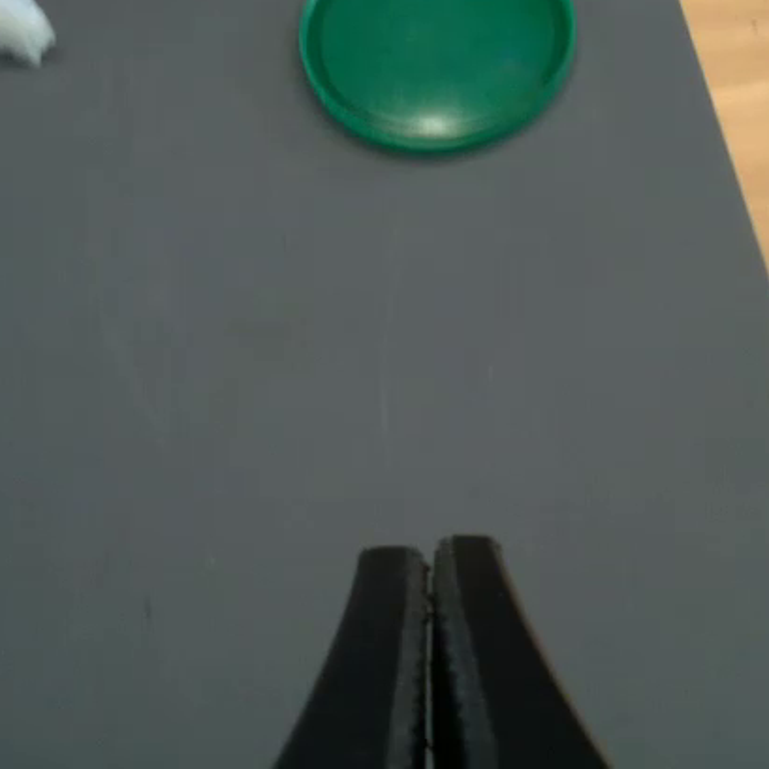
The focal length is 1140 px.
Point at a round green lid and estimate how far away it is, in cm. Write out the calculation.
Location: (435, 32)
Endpoints: (299, 37), (574, 37)
Apparent size = 574 - 299 = 275 px
Physical size ≈ 8.8 cm
Distance from the camera = focal length · physical size / apparent size = 1140 · 8.8 / 275 = 36.5 cm
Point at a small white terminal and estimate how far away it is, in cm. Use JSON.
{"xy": [4, 14], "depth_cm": 36.6}
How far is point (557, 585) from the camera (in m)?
0.30
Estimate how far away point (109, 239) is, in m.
0.35
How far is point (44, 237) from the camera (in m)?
0.35
